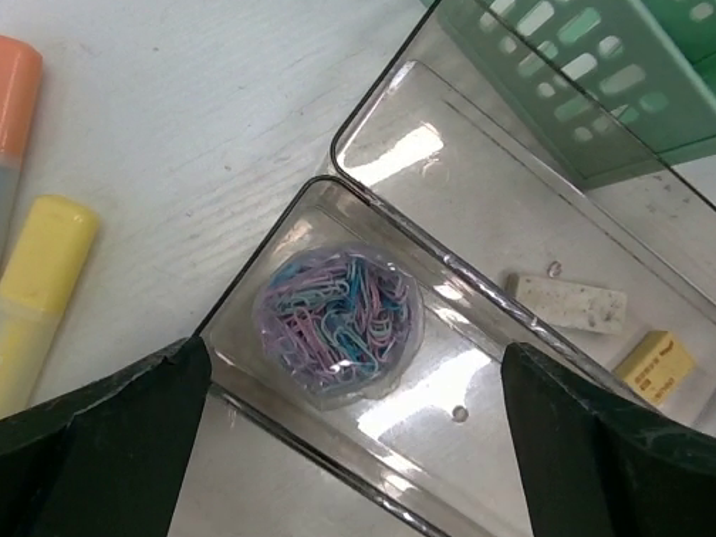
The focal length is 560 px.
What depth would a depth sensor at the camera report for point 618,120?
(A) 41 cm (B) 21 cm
(B)
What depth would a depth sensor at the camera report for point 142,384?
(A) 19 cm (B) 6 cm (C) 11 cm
(C)
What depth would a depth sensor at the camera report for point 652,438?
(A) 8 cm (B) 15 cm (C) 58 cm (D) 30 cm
(A)
